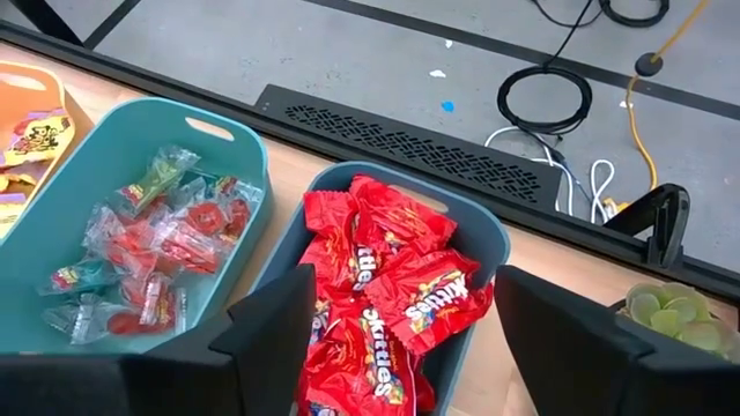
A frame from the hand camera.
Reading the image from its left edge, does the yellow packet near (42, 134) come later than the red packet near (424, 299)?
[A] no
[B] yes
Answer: A
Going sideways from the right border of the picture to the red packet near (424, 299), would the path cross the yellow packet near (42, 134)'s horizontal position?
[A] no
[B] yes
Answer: A
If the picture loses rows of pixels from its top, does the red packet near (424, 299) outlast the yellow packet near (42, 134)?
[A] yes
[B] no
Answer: A
